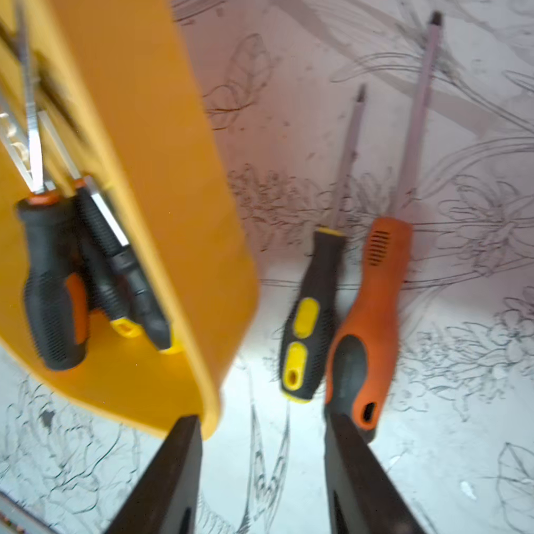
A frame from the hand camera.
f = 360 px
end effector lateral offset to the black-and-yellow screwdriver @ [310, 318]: 0.023 m to the right.
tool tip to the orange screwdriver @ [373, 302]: 0.090 m.
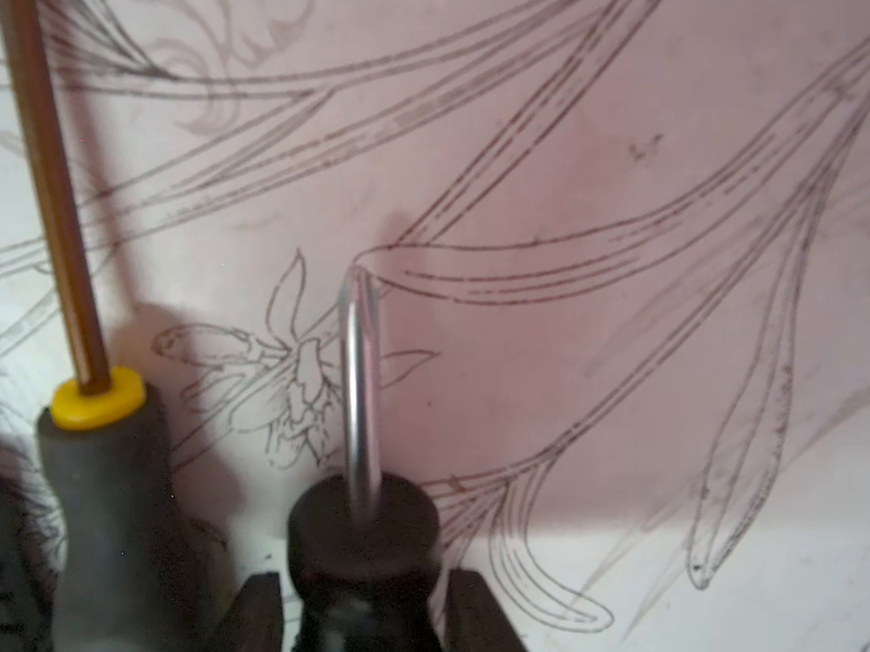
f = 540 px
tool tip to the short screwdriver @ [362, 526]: 0.018 m.
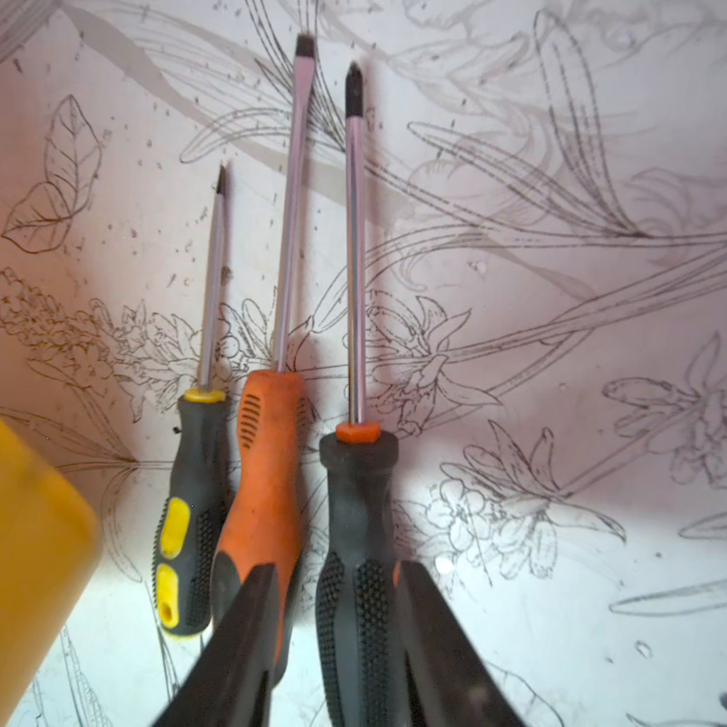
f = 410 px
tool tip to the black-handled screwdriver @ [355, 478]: 0.030 m.
